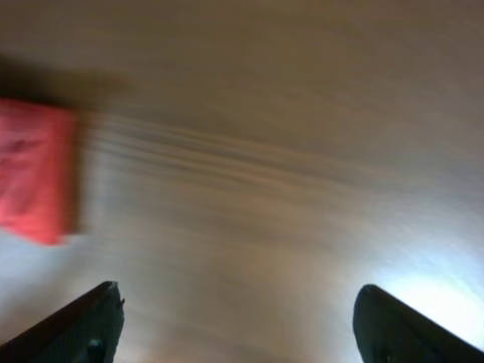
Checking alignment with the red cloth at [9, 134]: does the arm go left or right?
Looks like left.
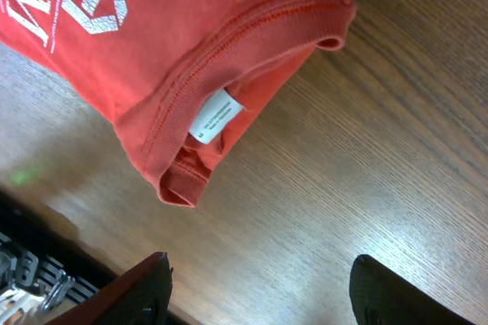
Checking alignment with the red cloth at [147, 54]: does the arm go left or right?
Looks like left.
